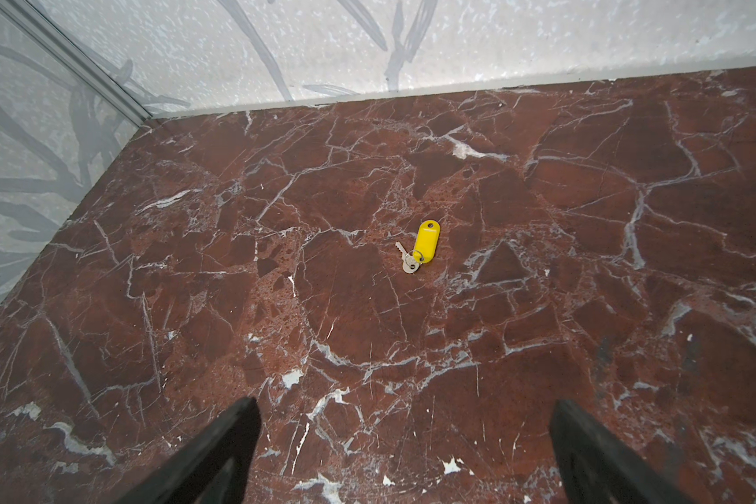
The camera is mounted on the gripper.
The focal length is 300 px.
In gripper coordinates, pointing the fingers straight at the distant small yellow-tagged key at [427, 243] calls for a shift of 3.1 centimetres to the right and 5.2 centimetres down.
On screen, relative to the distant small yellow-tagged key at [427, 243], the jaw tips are lower.
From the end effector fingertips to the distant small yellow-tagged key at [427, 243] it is 21.9 centimetres.
